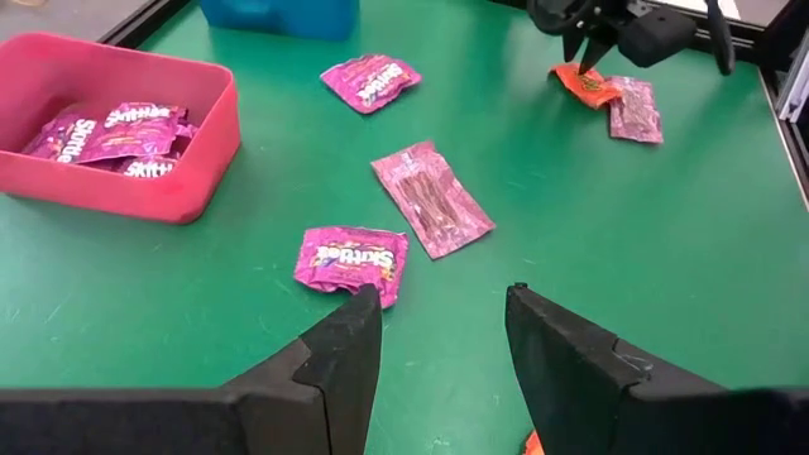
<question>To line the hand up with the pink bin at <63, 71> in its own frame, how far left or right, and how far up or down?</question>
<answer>left 310 mm and up 66 mm</answer>
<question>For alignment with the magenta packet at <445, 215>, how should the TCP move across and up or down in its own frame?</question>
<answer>right 21 mm and down 51 mm</answer>
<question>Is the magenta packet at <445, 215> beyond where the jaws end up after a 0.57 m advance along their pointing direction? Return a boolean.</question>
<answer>false</answer>
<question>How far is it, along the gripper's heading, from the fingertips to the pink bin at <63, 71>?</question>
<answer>280 mm</answer>
